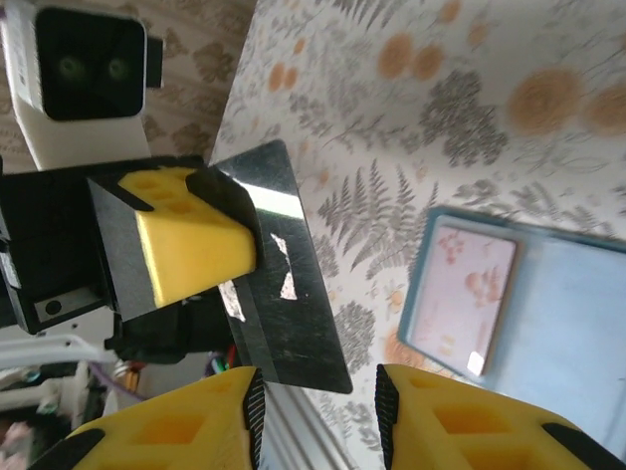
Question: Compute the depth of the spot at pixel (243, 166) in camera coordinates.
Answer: 0.129 meters

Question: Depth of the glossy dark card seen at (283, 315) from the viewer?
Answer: 0.135 meters

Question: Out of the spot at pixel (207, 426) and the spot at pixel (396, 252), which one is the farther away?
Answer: The spot at pixel (396, 252)

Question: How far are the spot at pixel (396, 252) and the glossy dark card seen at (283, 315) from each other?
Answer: 0.195 meters

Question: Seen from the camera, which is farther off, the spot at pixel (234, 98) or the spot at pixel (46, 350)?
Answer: The spot at pixel (234, 98)

